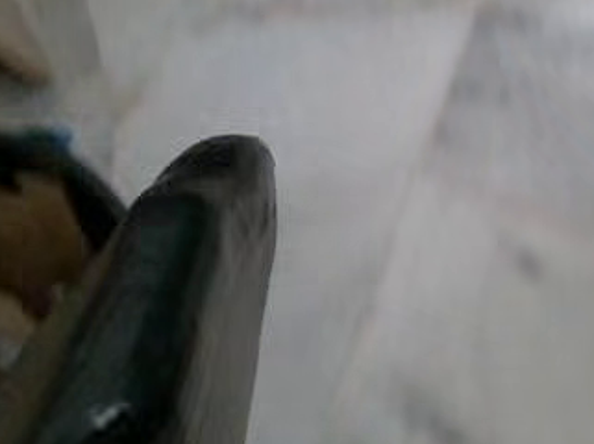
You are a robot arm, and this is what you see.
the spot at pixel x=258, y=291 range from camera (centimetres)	9.0
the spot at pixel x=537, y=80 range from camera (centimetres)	74.3
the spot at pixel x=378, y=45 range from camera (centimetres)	77.8
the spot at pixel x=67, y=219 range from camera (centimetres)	54.2
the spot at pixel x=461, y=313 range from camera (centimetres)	70.6
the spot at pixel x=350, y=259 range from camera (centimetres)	73.5
